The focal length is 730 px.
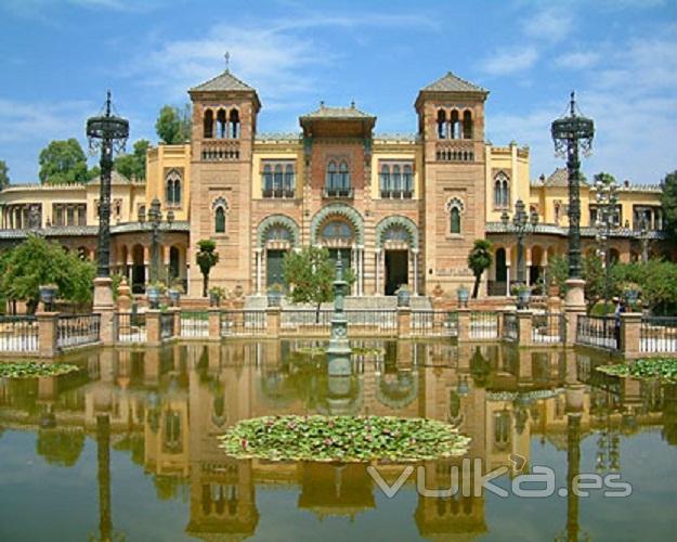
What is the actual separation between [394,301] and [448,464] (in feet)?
102

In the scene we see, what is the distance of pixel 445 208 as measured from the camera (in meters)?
42.2

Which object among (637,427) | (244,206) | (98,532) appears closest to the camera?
(98,532)

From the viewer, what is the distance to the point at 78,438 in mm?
8789

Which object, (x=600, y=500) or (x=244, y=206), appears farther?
(x=244, y=206)

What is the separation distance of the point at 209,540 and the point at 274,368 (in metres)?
10.6

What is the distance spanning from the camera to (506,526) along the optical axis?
5812 millimetres

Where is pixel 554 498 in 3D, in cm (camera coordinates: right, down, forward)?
(192, 203, 652)

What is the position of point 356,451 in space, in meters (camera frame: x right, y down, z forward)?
(0.20, 1.94, 7.86)

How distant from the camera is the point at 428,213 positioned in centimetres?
4216

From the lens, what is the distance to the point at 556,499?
6.49 metres

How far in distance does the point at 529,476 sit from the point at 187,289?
3667cm

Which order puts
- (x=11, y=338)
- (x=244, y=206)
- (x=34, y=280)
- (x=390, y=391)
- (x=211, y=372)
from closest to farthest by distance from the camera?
(x=390, y=391) < (x=211, y=372) < (x=11, y=338) < (x=34, y=280) < (x=244, y=206)

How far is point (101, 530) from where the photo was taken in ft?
18.8

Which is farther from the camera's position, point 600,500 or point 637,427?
point 637,427

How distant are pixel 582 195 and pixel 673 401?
41.2 m

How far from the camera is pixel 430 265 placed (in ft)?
137

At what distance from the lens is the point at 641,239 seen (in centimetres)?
4666

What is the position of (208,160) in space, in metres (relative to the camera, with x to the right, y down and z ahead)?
(-7.57, -6.40, 42.56)

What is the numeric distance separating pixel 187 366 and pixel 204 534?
10.7 metres

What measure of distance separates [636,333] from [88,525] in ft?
45.3

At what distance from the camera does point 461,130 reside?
43.1 m

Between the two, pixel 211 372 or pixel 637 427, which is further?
pixel 211 372
